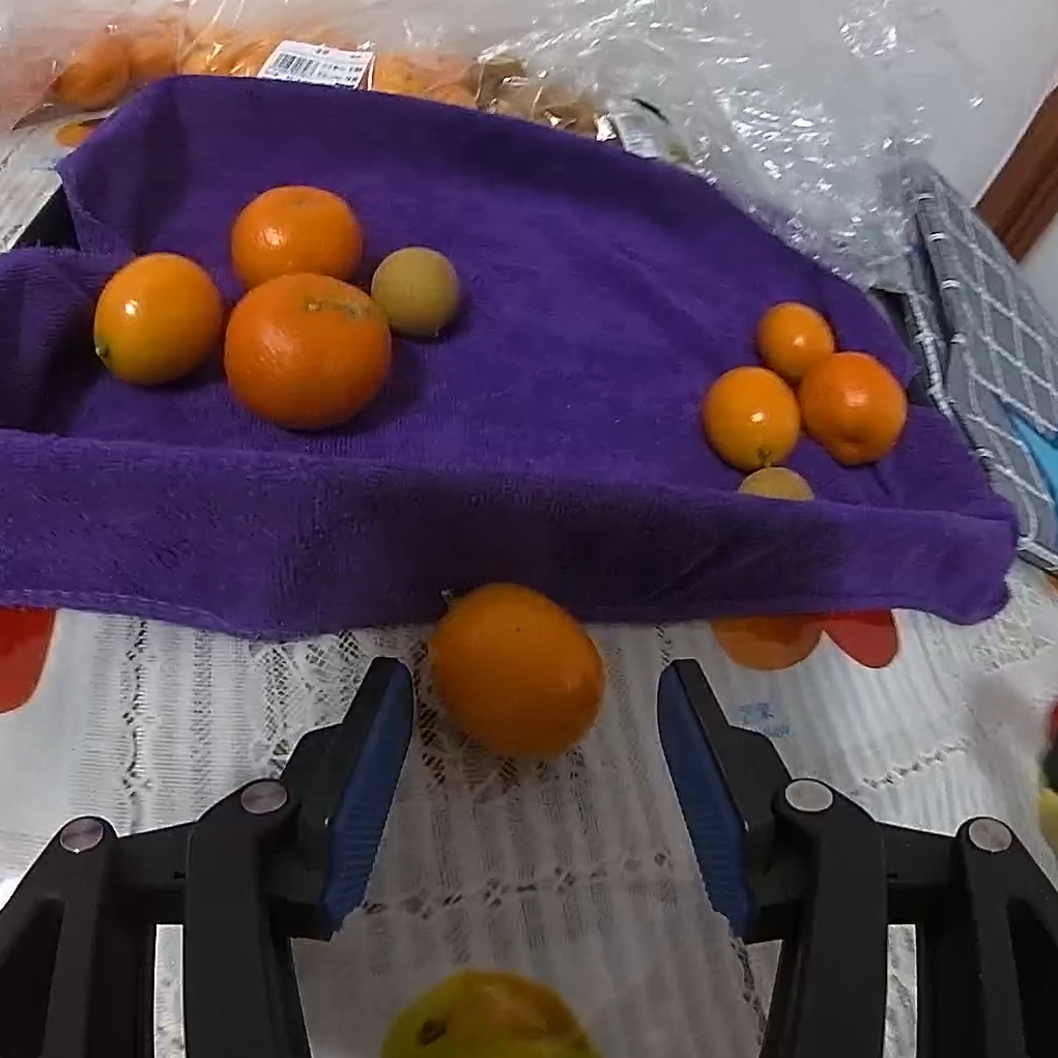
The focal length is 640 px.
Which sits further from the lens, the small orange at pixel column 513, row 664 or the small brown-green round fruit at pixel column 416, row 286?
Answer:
small brown-green round fruit
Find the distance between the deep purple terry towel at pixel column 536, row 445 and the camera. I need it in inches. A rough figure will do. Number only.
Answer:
7
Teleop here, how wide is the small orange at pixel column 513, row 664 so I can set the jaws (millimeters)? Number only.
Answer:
35
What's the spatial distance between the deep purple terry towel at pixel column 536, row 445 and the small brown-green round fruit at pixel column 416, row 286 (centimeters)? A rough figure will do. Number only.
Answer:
6
